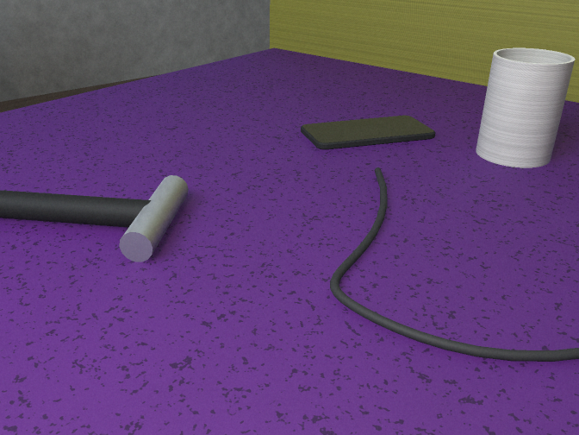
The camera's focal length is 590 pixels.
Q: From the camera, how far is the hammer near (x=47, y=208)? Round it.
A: ~19 inches
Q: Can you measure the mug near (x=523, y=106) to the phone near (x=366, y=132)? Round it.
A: ~7 inches
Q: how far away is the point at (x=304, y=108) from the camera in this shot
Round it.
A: ~32 inches
